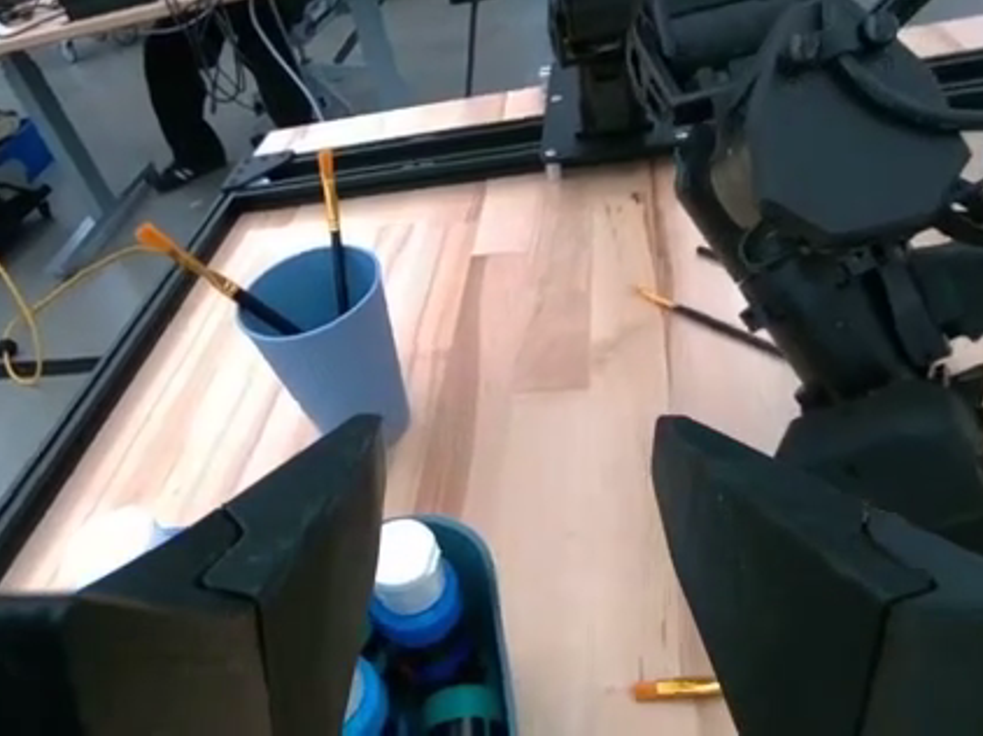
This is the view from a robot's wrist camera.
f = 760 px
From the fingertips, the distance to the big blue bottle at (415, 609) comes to 7.1 in.
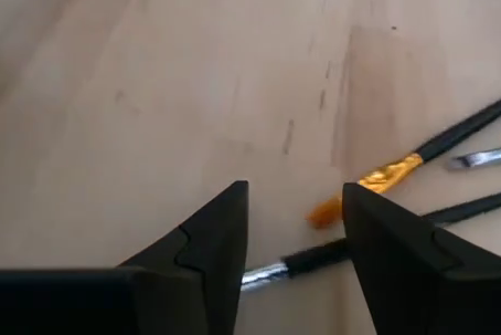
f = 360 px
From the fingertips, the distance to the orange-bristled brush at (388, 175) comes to 1.2 in.
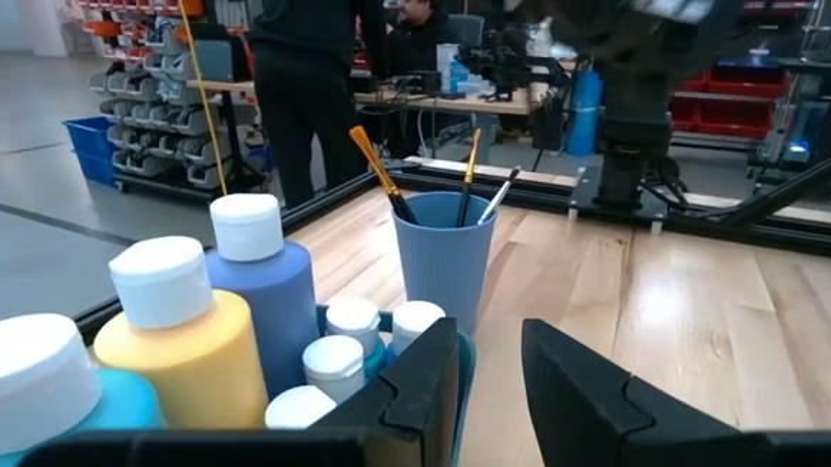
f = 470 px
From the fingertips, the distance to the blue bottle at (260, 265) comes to 5.1 in.
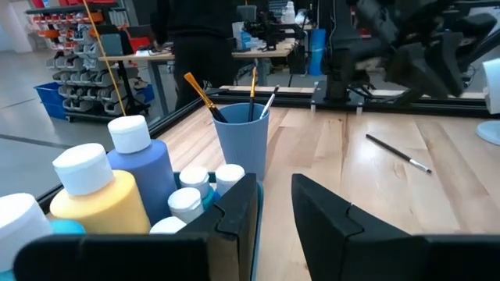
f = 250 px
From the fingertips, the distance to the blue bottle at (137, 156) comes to 5.3 in.
